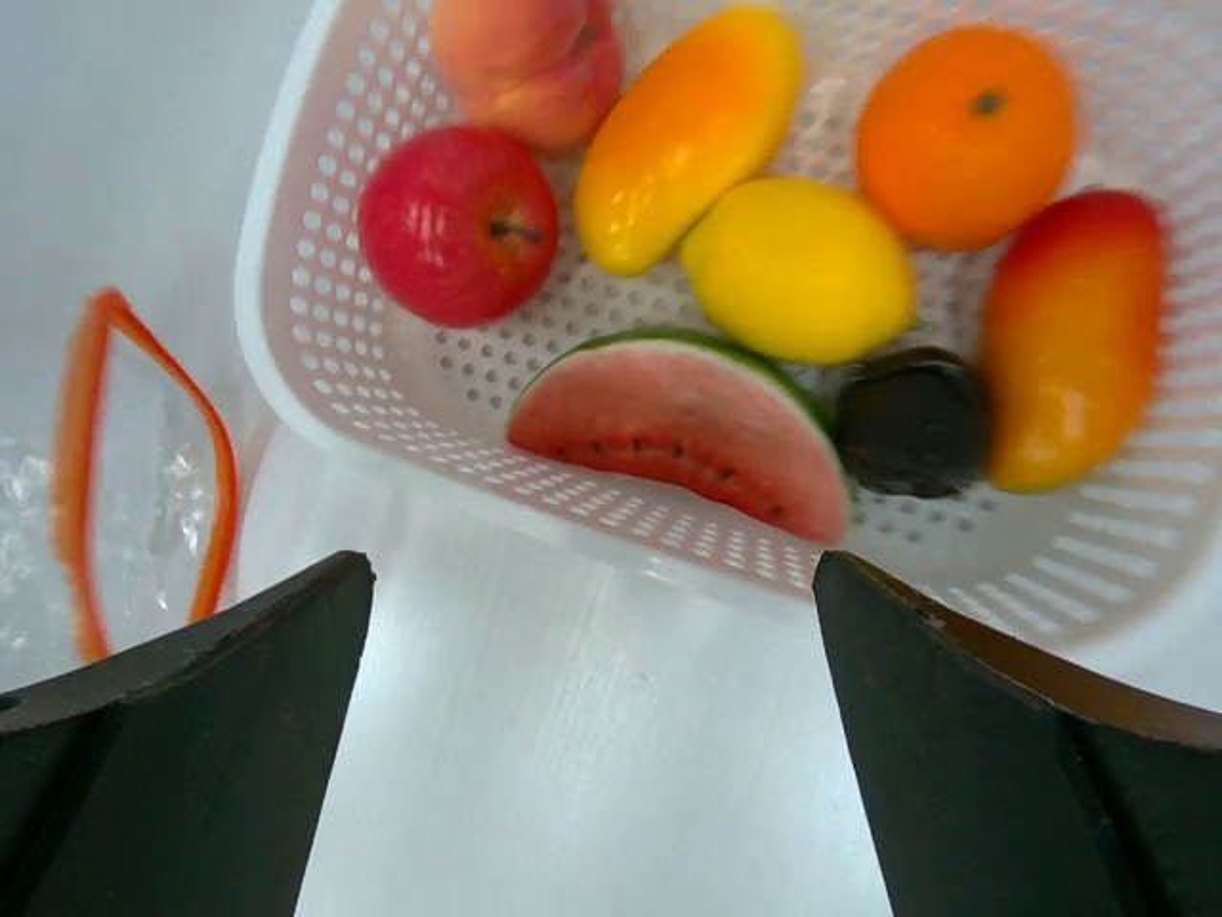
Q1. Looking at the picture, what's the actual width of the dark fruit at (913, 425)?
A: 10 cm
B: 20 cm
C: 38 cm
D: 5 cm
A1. D

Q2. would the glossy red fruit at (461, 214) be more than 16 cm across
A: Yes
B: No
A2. B

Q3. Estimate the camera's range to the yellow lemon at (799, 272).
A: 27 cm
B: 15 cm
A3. A

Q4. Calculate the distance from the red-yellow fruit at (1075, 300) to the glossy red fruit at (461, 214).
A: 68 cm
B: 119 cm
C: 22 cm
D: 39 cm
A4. C

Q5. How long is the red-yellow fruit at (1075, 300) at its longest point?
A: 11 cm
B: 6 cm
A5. A

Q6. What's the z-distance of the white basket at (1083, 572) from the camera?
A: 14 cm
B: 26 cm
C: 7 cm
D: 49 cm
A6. B

